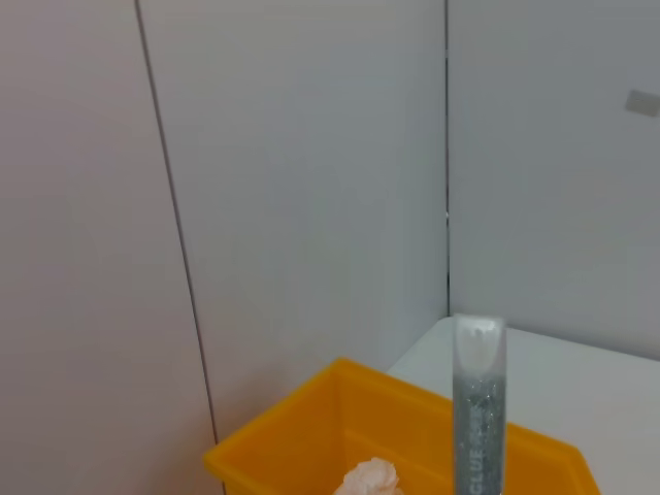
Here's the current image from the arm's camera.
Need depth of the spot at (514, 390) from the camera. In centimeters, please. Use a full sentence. The spot at (514, 390) appears at a camera distance of 62.1cm.
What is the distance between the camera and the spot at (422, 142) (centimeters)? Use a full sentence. Measured from the camera, the spot at (422, 142) is 65.6cm away.
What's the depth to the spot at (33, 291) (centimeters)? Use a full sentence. Seen from the camera, the spot at (33, 291) lies at a depth of 32.7cm.
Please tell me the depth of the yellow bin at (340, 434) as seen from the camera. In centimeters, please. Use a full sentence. Along the camera's viewing axis, the yellow bin at (340, 434) is 48.0cm out.
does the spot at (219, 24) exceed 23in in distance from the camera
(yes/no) no
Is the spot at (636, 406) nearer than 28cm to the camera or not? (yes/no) no
